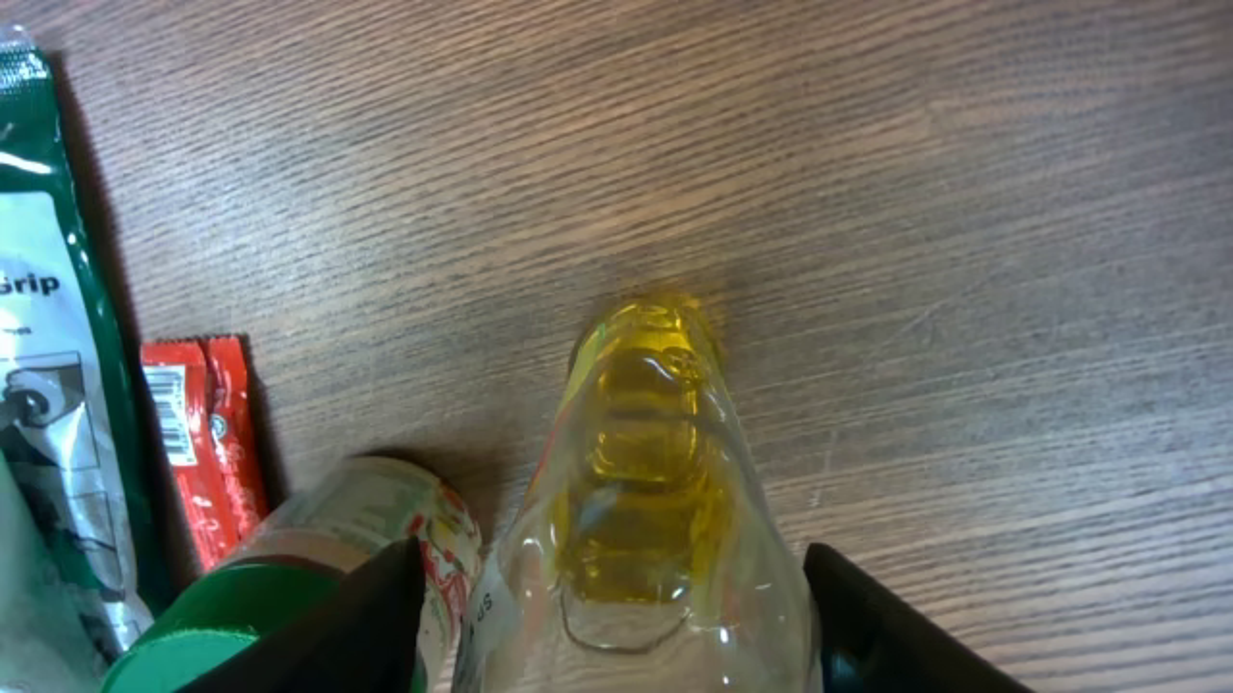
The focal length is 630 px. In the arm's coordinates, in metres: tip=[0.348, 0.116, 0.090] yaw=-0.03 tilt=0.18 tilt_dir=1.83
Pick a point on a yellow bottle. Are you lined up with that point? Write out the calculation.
Yellow bottle: pixel (640, 593)
Where the gripper would land: (608, 574)
Offset right in the image ≈ 0.005 m
Offset up in the image ≈ 0.010 m, after correcting for the viewing angle (in raw pixels, the point is below the landing spot)
Image right, in the arm's axes = (cos(yaw), sin(yaw)) = (cos(-0.03), sin(-0.03)) = (1.000, -0.030)
Image up, in the arm's axes = (-sin(yaw), cos(yaw)) = (0.030, 1.000)
Move = offset right * image right + offset up * image up = 0.005 * (1.000, -0.030) + 0.010 * (0.030, 1.000) = (0.005, 0.010) m
New position = tip + move = (0.348, 0.116) + (0.005, 0.010) = (0.353, 0.126) m
Distance to move = sqrt(0.005^2 + 0.010^2) = 0.011 m
Lined up (within 0.02 m)? 0.011 < 0.02, so yes
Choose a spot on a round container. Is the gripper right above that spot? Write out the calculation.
Round container: pixel (378, 501)
Where the gripper would land: (608, 574)
Offset right in the image ≈ -0.070 m
Offset up in the image ≈ -0.030 m, after correcting for the viewing angle (in raw pixels, the point is above the landing spot)
Image right, in the arm's axes = (cos(yaw), sin(yaw)) = (cos(-0.03), sin(-0.03)) = (1.000, -0.030)
Image up, in the arm's axes = (-sin(yaw), cos(yaw)) = (0.030, 1.000)
Move = offset right * image right + offset up * image up = -0.070 * (1.000, -0.030) + (-0.030) * (0.030, 1.000) = (-0.071, -0.028) m
New position = tip + move = (0.348, 0.116) + (-0.071, -0.028) = (0.277, 0.088) m
Distance to move = sqrt((-0.071)^2 + (-0.028)^2) = 0.076 m
Lined up (within 0.02 m)? 0.076 >= 0.02, so no
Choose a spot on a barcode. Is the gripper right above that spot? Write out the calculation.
Barcode: pixel (164, 376)
Where the gripper would land: (608, 574)
Offset right in the image ≈ -0.147 m
Offset up in the image ≈ -0.002 m
Image right, in the arm's axes = (cos(yaw), sin(yaw)) = (cos(-0.03), sin(-0.03)) = (1.000, -0.030)
Image up, in the arm's axes = (-sin(yaw), cos(yaw)) = (0.030, 1.000)
Move = offset right * image right + offset up * image up = -0.147 * (1.000, -0.030) + (-0.002) * (0.030, 1.000) = (-0.147, 0.002) m
New position = tip + move = (0.348, 0.116) + (-0.147, 0.002) = (0.201, 0.118) m
Distance to move = sqrt((-0.147)^2 + 0.002^2) = 0.147 m
Lined up (within 0.02 m)? 0.147 >= 0.02, so no
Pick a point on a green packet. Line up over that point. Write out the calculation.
Green packet: pixel (70, 434)
Where the gripper would land: (608, 574)
Offset right in the image ≈ -0.175 m
Offset up in the image ≈ -0.020 m, after correcting for the viewing angle (in raw pixels, the point is above the landing spot)
Image right, in the arm's axes = (cos(yaw), sin(yaw)) = (cos(-0.03), sin(-0.03)) = (1.000, -0.030)
Image up, in the arm's axes = (-sin(yaw), cos(yaw)) = (0.030, 1.000)
Move = offset right * image right + offset up * image up = -0.175 * (1.000, -0.030) + (-0.020) * (0.030, 1.000) = (-0.176, -0.015) m
New position = tip + move = (0.348, 0.116) + (-0.176, -0.015) = (0.172, 0.101) m
Distance to move = sqrt((-0.176)^2 + (-0.015)^2) = 0.177 m
Lined up before moving (within 0.02 m)? 0.177 >= 0.02, so no
